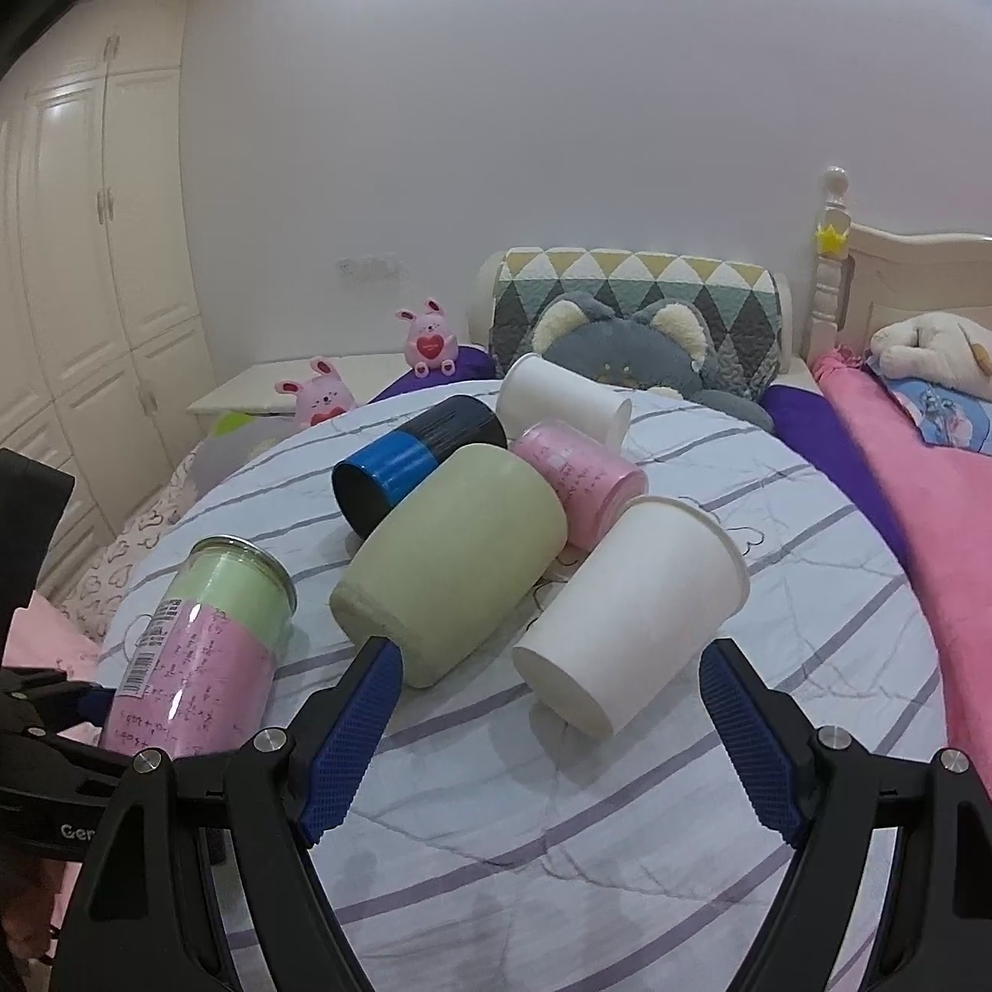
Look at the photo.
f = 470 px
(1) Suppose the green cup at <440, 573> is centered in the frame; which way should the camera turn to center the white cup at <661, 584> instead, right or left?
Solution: right
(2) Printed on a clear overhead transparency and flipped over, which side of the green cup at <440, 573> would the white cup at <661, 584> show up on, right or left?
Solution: left
